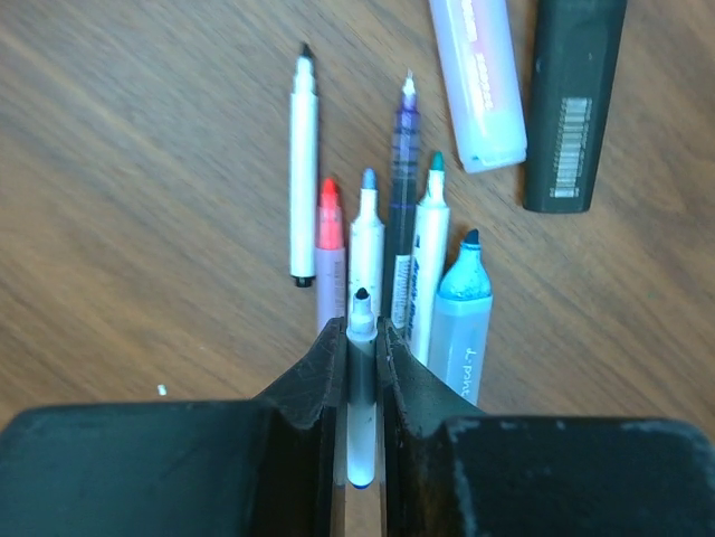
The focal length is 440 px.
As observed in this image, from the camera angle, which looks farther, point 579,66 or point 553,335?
point 553,335

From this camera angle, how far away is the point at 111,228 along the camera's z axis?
178 mm

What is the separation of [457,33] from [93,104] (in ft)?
0.445

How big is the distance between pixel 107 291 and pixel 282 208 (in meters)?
0.085

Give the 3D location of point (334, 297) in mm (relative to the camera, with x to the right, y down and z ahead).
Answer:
(-12, 8, 172)

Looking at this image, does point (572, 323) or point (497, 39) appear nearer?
point (497, 39)

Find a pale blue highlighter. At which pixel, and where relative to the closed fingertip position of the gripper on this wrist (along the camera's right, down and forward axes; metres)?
(460,313), offset (0.036, -0.004, 0.014)

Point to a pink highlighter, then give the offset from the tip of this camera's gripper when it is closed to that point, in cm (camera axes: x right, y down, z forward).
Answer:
(331, 257), offset (-1.2, -2.5, 1.8)

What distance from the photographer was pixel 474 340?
0.168 meters

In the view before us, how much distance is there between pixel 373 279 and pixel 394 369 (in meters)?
0.074

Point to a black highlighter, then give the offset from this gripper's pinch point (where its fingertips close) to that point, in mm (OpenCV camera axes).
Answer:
[572,101], offset (69, -75, -6)

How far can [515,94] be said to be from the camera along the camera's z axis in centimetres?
14.5

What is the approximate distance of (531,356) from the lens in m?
0.185

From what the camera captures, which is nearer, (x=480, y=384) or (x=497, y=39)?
(x=497, y=39)

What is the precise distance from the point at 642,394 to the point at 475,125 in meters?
0.137

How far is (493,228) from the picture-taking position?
171 mm

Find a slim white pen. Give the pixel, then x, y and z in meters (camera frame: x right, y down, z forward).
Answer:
[360, 322], at (-0.002, 0.013, 0.123)

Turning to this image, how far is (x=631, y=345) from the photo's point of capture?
18.2cm

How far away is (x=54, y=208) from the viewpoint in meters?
0.177

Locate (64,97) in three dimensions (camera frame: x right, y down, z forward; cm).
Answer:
(-11.4, -6.7, 16.4)

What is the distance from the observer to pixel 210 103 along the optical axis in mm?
162
